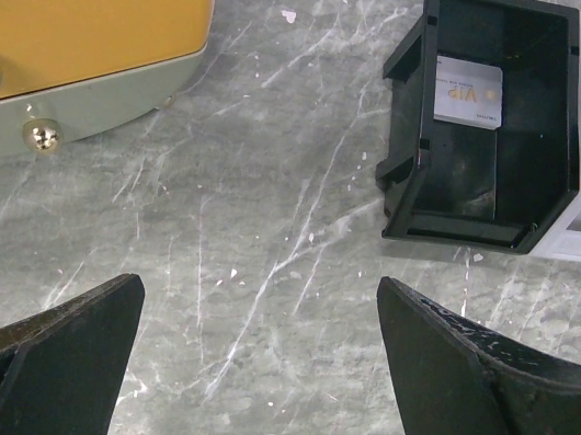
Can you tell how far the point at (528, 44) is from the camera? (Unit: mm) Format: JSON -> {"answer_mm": 355}
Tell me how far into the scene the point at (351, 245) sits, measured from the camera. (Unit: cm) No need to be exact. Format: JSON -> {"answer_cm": 35}
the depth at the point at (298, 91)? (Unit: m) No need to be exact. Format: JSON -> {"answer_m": 0.36}
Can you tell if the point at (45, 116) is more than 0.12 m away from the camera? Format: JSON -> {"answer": true}
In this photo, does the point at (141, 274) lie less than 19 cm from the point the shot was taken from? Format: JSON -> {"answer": false}
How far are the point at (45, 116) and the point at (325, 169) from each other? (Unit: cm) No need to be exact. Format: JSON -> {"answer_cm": 20}
